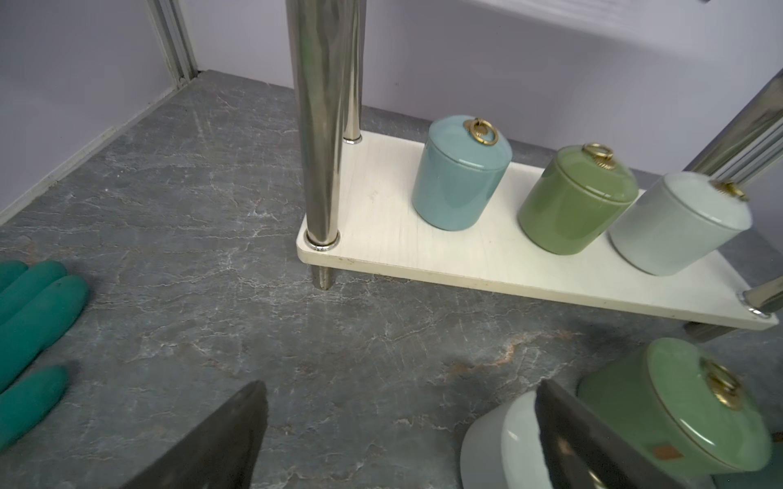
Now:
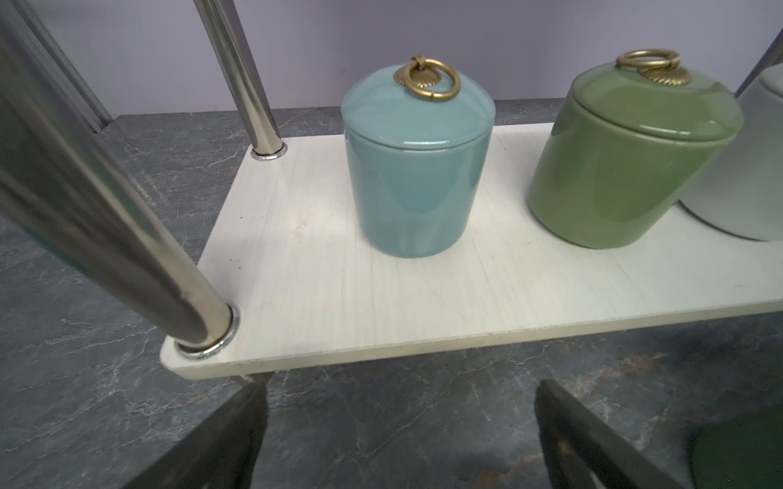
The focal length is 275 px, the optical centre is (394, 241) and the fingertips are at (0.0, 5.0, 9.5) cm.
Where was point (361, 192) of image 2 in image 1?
[425, 182]
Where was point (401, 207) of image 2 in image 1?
[447, 196]
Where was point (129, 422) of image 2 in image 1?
[242, 288]
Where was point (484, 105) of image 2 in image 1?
[507, 153]
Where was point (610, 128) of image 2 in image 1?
[571, 183]
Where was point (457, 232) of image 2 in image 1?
[472, 222]
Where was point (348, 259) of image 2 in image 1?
[403, 220]
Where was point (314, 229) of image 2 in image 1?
[382, 197]
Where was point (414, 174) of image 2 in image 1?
[458, 180]
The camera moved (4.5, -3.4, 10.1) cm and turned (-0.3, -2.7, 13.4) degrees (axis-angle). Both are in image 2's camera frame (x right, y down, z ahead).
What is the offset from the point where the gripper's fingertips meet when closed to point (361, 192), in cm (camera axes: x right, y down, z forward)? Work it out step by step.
Match in image 1: (425, 182)
Lens distortion: small
Without the rotation = (425, 182) rotated by (0.3, 2.7, -13.4) degrees = (423, 173)
Shift in x = 423 − 361 = 62 px
Pixels from centre = 423 − 394 = 29 px
Depth = (focal length × move right − pixels from centre × move ahead) / shift = (275 × 4.5 − 29 × 10.1) / 62 = (1237.5 − 292.9) / 62 = 944.6 / 62 = 15.2 cm
Right of the camera ≈ -1.8 cm
Down from the camera ≈ -2.5 cm
From the fingertips = (right, down, depth) − fingertips = (-1.8, -2.5, 15.2) − (0.0, 5.0, 9.5) = (-1.8, -7.5, 5.7) cm
Would closing now pinch that exact spot? no
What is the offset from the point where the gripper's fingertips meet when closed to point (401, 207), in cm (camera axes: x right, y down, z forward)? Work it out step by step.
Match in image 1: (447, 196)
Lens distortion: small
Without the rotation = (447, 196) rotated by (0.3, 2.7, -13.4) degrees = (448, 181)
Shift in x = 448 − 401 = 47 px
Pixels from centre = 448 − 394 = 54 px
Depth = (focal length × move right − pixels from centre × move ahead) / shift = (275 × 4.5 − 54 × 10.1) / 47 = (1237.5 − 545.4) / 47 = 692.1 / 47 = 14.7 cm
Right of the camera = (x − centre x) × depth / focal length = (401 − 394) × 14.7 / 275 = 0.4 cm
Down from the camera = (y − centre y) × depth / focal length = (207 − 241) × 14.7 / 275 = -1.8 cm
From the fingertips = (right, down, depth) − fingertips = (0.4, -1.8, 14.7) − (0.0, 5.0, 9.5) = (0.4, -6.8, 5.2) cm
Would closing now pinch that exact spot? no
